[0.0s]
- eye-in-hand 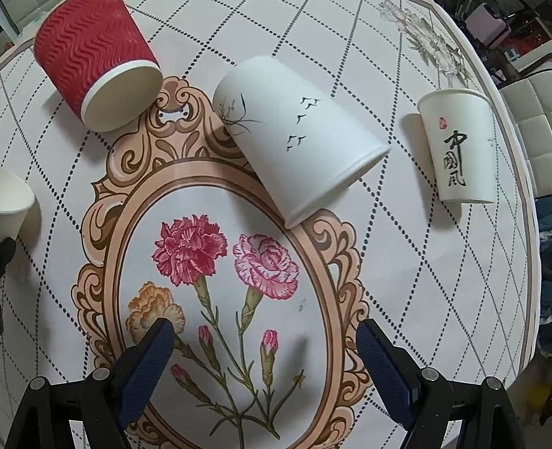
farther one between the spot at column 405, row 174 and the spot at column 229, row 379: spot at column 405, row 174
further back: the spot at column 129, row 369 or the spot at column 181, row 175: spot at column 181, row 175
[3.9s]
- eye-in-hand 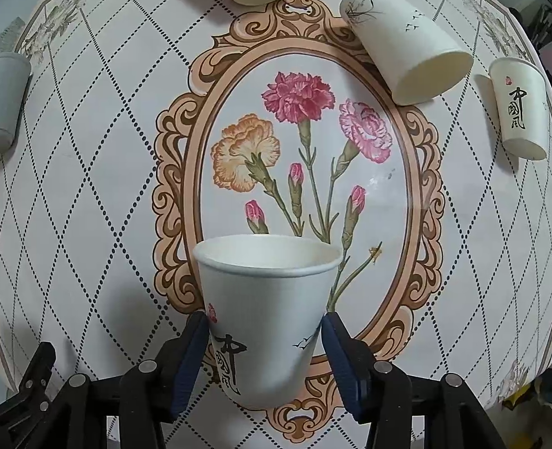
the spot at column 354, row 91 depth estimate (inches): 6
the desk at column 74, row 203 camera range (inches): 6
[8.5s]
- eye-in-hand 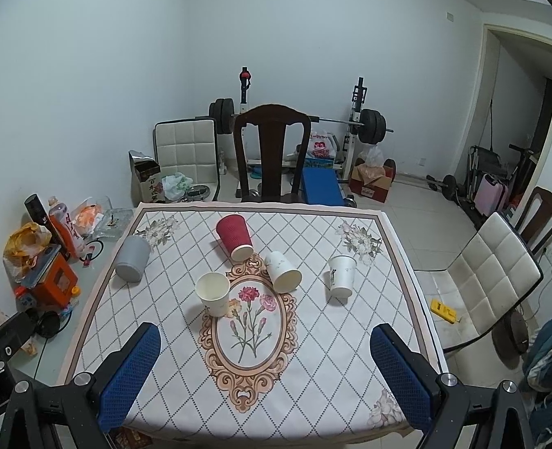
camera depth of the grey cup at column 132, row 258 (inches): 22
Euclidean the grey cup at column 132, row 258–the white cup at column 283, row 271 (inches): 15
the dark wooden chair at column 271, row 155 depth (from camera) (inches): 54
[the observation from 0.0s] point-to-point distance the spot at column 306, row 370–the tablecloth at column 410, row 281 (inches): 4
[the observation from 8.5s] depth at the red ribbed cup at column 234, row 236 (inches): 25
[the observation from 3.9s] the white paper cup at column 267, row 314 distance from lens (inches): 4
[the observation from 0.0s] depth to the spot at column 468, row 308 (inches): 7
